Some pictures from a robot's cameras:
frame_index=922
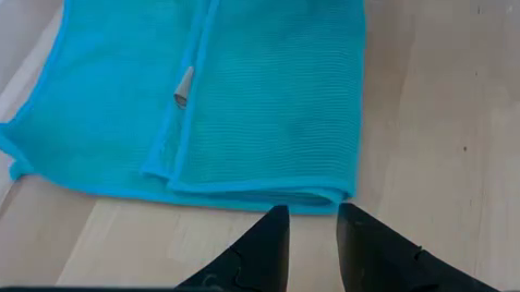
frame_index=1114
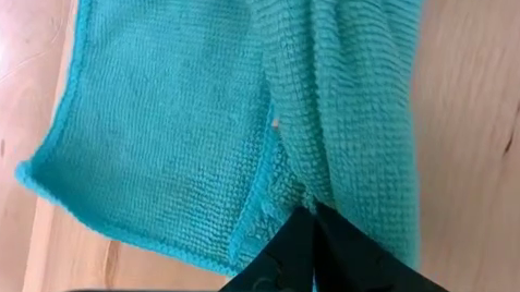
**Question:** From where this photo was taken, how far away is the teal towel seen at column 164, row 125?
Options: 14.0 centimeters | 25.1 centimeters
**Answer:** 14.0 centimeters

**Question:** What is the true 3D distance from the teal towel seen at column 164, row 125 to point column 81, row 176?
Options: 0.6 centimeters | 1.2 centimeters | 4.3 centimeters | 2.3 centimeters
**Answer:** 4.3 centimeters

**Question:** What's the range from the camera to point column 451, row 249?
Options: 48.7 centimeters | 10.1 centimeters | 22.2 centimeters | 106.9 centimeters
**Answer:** 10.1 centimeters

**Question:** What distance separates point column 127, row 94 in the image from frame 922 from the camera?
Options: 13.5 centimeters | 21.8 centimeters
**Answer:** 21.8 centimeters

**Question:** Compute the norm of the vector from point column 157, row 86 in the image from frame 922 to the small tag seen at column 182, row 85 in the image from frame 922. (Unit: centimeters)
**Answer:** 1.6 centimeters

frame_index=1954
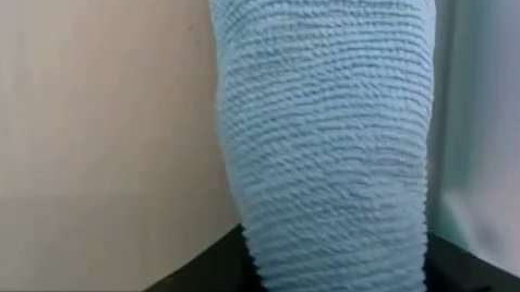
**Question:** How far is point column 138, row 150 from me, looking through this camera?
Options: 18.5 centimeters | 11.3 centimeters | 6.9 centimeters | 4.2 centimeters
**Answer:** 11.3 centimeters

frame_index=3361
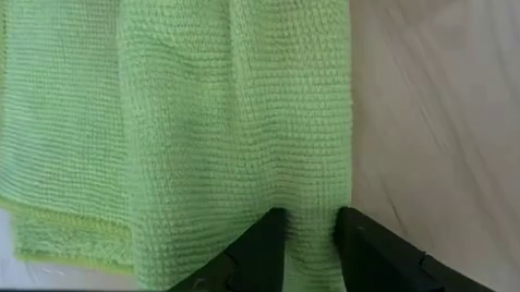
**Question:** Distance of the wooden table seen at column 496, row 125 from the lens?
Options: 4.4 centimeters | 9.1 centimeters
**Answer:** 9.1 centimeters

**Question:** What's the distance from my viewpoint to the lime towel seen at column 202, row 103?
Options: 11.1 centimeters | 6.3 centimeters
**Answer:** 11.1 centimeters

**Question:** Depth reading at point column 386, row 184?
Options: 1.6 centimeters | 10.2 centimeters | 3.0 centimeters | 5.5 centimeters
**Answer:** 10.2 centimeters

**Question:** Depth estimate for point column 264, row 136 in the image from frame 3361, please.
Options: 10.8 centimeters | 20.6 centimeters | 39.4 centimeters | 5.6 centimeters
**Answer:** 10.8 centimeters

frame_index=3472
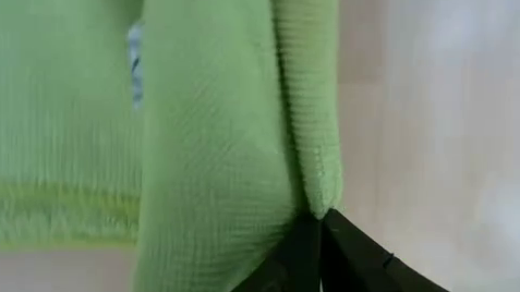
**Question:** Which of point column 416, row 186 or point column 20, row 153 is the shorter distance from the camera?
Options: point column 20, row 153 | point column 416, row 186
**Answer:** point column 20, row 153

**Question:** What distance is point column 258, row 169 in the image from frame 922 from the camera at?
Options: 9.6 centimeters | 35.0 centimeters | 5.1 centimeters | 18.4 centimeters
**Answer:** 18.4 centimeters

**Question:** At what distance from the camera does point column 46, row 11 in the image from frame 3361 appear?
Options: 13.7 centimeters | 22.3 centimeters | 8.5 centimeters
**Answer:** 13.7 centimeters

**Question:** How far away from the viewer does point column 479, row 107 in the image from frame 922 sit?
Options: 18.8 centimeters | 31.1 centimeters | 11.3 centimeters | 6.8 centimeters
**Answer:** 18.8 centimeters

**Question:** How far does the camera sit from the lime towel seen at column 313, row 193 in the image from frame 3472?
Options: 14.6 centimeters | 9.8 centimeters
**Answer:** 9.8 centimeters

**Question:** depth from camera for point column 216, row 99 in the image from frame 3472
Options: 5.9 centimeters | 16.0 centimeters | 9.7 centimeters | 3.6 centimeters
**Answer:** 9.7 centimeters

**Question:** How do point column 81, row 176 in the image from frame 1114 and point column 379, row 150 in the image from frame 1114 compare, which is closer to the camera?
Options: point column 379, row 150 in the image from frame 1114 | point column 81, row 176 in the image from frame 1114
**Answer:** point column 379, row 150 in the image from frame 1114

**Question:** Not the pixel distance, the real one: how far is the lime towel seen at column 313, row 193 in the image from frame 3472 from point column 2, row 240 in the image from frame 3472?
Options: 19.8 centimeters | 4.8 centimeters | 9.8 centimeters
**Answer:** 9.8 centimeters

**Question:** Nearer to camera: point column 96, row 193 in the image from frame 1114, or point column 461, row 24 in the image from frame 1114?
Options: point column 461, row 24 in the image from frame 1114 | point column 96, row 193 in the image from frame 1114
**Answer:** point column 461, row 24 in the image from frame 1114

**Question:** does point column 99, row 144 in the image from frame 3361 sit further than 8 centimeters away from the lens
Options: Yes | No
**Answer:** Yes

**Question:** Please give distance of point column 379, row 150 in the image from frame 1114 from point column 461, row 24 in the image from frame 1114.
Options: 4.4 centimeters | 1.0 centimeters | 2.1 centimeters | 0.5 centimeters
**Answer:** 4.4 centimeters

